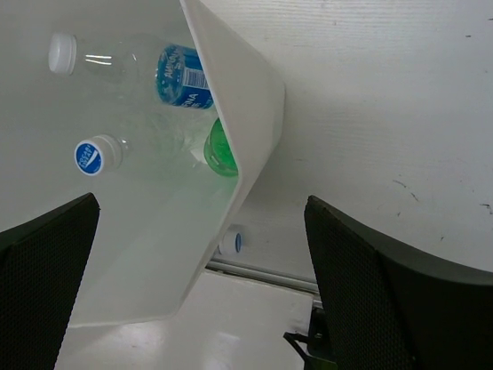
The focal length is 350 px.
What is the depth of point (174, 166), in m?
0.43
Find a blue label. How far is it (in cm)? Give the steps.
Position in the image: (182, 83)
Endpoints: (183, 106), (188, 47)
Apparent size = √((188 − 183)² + (106 − 47)²) = 59 px
True size ≈ 5.5 cm
Distance from the camera = focal length × true size ÷ apparent size = 350 × 5.5 ÷ 59 = 32.6 cm
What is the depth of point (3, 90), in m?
0.27
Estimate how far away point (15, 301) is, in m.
0.09
